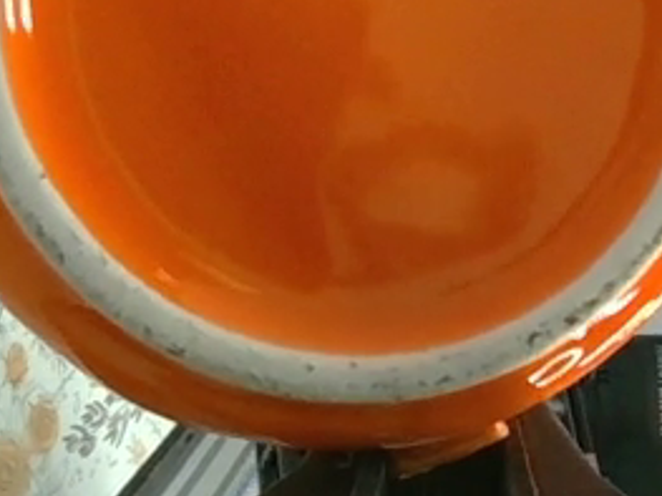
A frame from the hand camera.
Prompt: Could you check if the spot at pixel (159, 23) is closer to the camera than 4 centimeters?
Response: no

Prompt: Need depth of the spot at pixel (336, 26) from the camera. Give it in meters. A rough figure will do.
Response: That's 0.10 meters.

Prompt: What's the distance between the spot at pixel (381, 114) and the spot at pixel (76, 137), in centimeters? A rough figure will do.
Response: Looks like 3 centimeters.

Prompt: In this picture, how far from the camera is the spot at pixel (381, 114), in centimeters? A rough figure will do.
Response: Its depth is about 10 centimeters.

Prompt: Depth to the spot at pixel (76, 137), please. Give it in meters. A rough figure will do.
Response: That's 0.10 meters.

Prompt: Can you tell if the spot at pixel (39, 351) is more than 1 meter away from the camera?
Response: no

